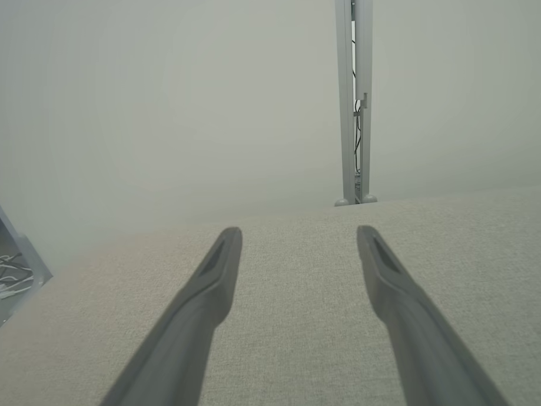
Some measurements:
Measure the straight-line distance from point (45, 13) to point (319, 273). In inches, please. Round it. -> 31 inches.
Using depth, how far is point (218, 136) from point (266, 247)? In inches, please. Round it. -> 17 inches.
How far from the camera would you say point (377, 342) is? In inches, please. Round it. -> 9 inches.
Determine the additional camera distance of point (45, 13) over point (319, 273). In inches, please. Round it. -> 13 inches.
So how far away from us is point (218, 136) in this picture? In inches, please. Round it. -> 29 inches.
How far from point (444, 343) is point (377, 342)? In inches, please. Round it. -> 8 inches.
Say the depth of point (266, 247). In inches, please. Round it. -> 15 inches.
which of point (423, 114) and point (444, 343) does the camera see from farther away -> Point (423, 114).
